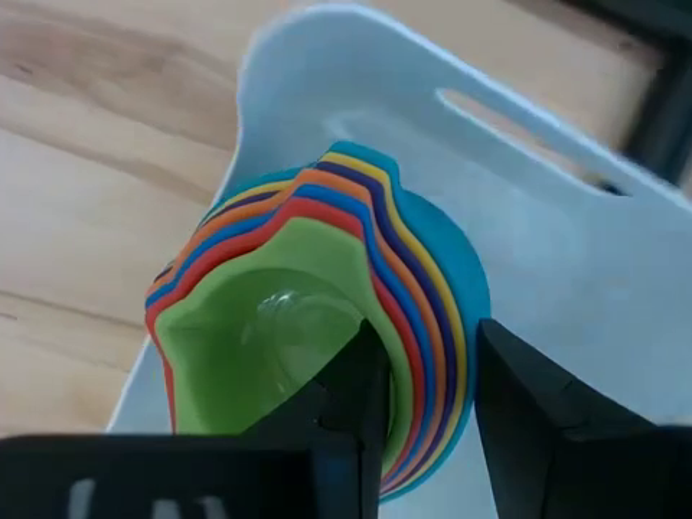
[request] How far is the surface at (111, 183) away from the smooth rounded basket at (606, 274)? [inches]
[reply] 8.3 inches
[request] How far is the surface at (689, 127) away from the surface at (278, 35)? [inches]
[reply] 6.5 inches
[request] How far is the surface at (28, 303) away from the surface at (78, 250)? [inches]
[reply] 1.2 inches
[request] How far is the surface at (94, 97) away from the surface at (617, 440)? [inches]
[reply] 7.7 inches
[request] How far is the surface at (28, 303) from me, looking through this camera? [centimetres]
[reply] 19.2 centimetres
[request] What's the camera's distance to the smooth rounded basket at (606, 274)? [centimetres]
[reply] 20.4 centimetres
